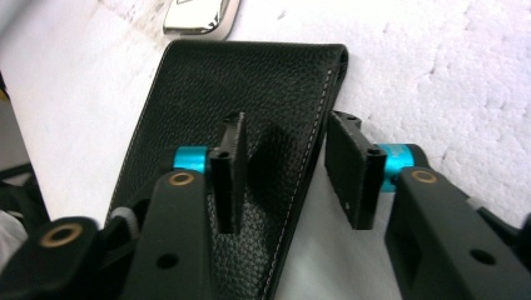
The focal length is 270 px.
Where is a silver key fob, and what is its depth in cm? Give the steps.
Location: (199, 19)
Endpoints: (164, 20), (233, 20)
Size in the image = 233 - 164 = 69 px
Actual size ~ 4.0 cm
Distance from the camera = focal length * actual size / size in the image = 270 * 4.0 / 69 = 15.7 cm
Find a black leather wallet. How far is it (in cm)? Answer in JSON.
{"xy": [272, 80], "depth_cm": 11.1}
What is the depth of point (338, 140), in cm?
8.9
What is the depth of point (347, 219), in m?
0.100
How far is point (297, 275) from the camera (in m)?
0.102
